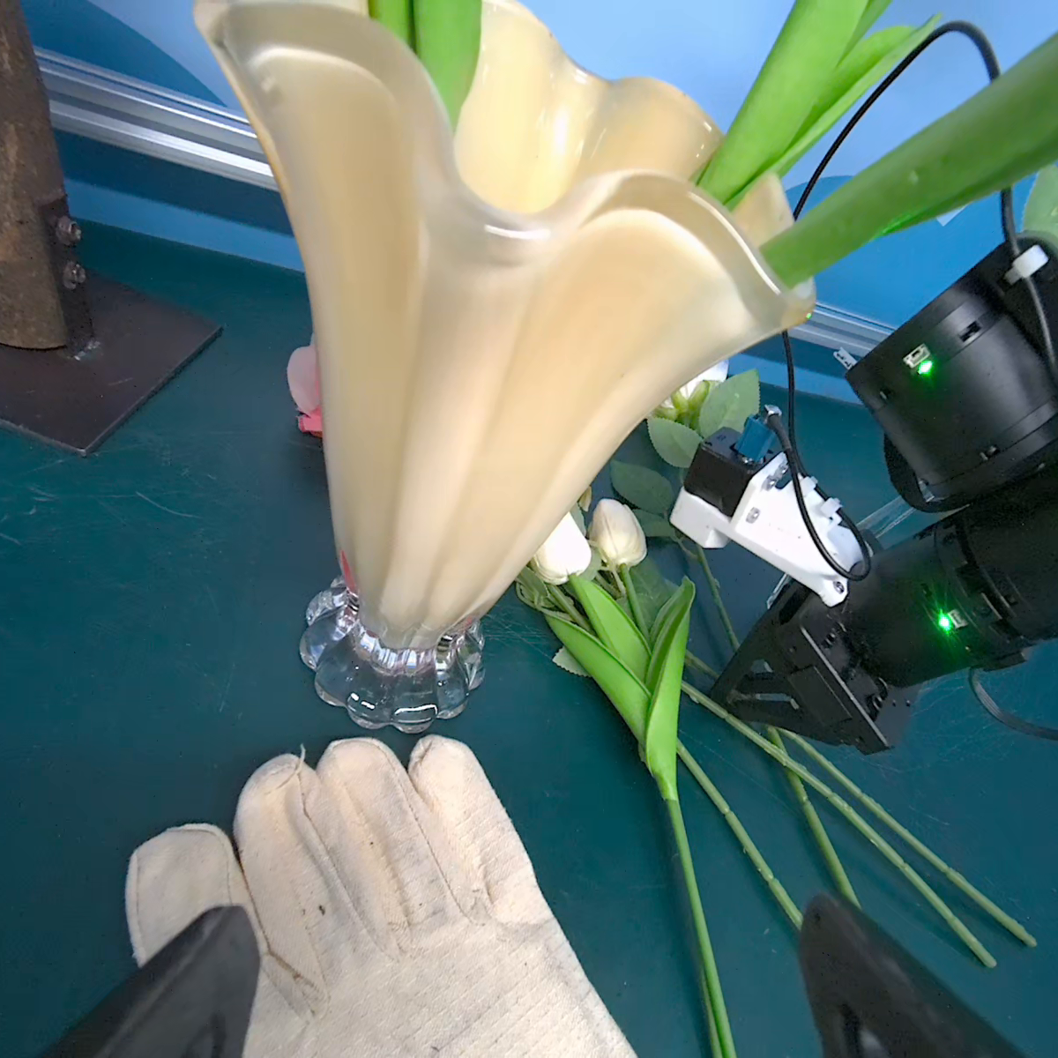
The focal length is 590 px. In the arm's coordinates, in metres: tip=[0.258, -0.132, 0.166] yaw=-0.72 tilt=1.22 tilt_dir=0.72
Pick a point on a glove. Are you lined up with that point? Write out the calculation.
Glove: at (415, 953)
Spot straight below the gripper: (380, 1018)
Offset right in the image: about 0.010 m
Offset up in the image: about 0.018 m
Image right, in the arm's axes = (cos(yaw), sin(yaw)) = (cos(-0.72), sin(-0.72)) = (0.752, -0.659)
Image up, in the arm's axes = (-sin(yaw), cos(yaw)) = (0.659, 0.752)
Move = offset right * image right + offset up * image up = 0.010 * (0.752, -0.659) + 0.018 * (0.659, 0.752) = (0.019, 0.007) m
New position = tip + move = (0.258, -0.132) + (0.019, 0.007) = (0.277, -0.125) m
Distance to move = sqrt(0.019^2 + 0.007^2) = 0.02025 m
Lined up (within 0.02 m)? 0.02025 >= 0.02, so no
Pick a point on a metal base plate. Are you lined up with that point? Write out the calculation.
Metal base plate: at (57, 394)
Spot straight below the gripper: (380, 1018)
Offset right in the image: about -0.205 m
Offset up in the image: about 0.240 m
Image right, in the arm's axes = (cos(yaw), sin(yaw)) = (cos(-0.72), sin(-0.72)) = (0.752, -0.659)
Image up, in the arm's axes = (-sin(yaw), cos(yaw)) = (0.659, 0.752)
Move = offset right * image right + offset up * image up = -0.205 * (0.752, -0.659) + 0.240 * (0.659, 0.752) = (0.004, 0.316) m
New position = tip + move = (0.258, -0.132) + (0.004, 0.316) = (0.262, 0.184) m
Distance to move = sqrt(0.004^2 + 0.316^2) = 0.316 m
Lined up (within 0.02 m)? 0.316 >= 0.02, so no
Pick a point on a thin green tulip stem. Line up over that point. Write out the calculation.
Thin green tulip stem: at (997, 912)
Spot straight below the gripper: (380, 1018)
Offset right in the image: about 0.327 m
Offset up in the image: about 0.055 m
Image right, in the arm's axes = (cos(yaw), sin(yaw)) = (cos(-0.72), sin(-0.72)) = (0.752, -0.659)
Image up, in the arm's axes = (-sin(yaw), cos(yaw)) = (0.659, 0.752)
Move = offset right * image right + offset up * image up = 0.327 * (0.752, -0.659) + 0.055 * (0.659, 0.752) = (0.282, -0.174) m
New position = tip + move = (0.258, -0.132) + (0.282, -0.174) = (0.540, -0.306) m
Distance to move = sqrt(0.282^2 + (-0.174)^2) = 0.331 m
Already lined up (within 0.02 m)? 0.331 >= 0.02, so no
